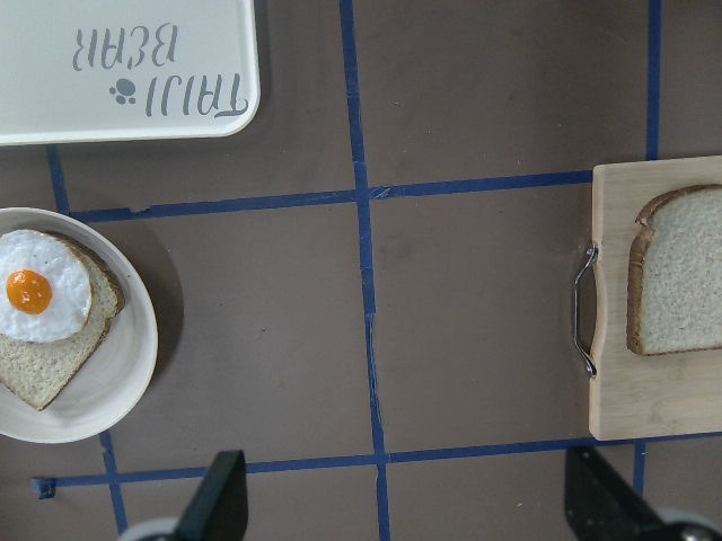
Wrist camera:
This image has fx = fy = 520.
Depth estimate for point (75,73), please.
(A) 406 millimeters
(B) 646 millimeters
(A) 406 millimeters

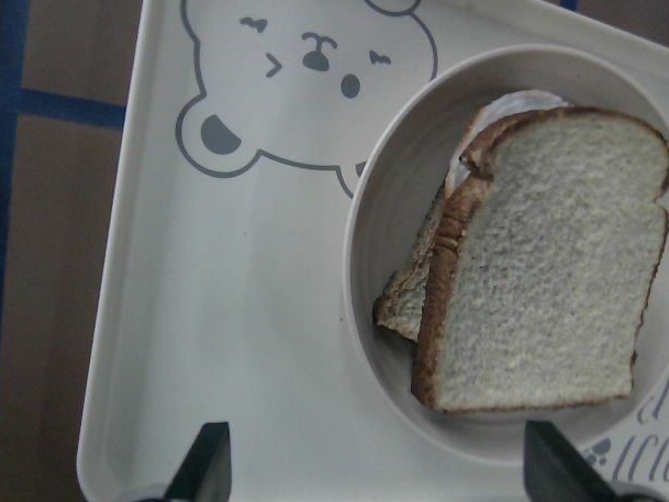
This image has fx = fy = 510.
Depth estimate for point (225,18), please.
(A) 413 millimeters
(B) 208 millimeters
(B) 208 millimeters

